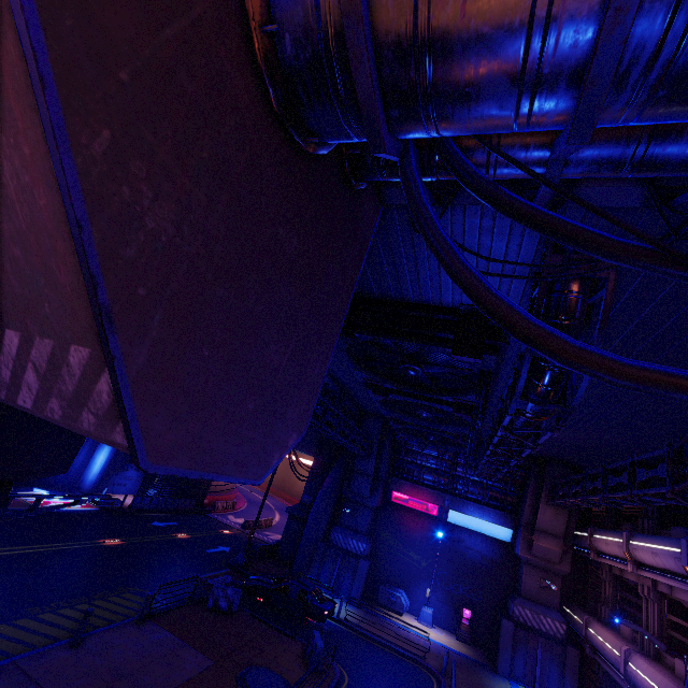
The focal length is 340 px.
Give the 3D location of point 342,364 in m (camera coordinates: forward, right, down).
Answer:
(17.34, -0.08, 1.06)

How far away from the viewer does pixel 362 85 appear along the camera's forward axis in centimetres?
256

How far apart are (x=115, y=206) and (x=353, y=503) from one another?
28485mm

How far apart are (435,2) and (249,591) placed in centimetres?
2447

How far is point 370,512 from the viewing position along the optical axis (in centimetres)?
2662

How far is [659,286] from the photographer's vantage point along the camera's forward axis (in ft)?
21.3

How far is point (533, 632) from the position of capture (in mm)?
20781

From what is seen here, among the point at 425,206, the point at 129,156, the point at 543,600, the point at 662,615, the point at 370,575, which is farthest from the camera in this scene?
the point at 370,575

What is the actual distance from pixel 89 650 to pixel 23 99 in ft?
54.3

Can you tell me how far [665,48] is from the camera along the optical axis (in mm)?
2010

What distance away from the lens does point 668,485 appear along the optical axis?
9.59 metres

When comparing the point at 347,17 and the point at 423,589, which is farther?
the point at 423,589

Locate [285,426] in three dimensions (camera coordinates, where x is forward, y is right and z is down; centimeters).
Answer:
(423, -72, 101)

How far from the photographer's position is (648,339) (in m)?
8.03

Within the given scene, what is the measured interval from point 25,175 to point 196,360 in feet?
4.87

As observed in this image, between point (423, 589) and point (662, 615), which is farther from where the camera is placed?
point (423, 589)

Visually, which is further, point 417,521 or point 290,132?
point 417,521

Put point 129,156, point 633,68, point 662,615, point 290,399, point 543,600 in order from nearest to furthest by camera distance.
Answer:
point 129,156, point 633,68, point 290,399, point 662,615, point 543,600

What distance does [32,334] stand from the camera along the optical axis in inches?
100

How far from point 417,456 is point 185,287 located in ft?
92.9

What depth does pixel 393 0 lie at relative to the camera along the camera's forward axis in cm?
229

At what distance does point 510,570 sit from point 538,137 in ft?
98.7

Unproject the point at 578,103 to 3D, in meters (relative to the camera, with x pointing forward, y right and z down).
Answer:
(2.26, 1.54, -1.58)
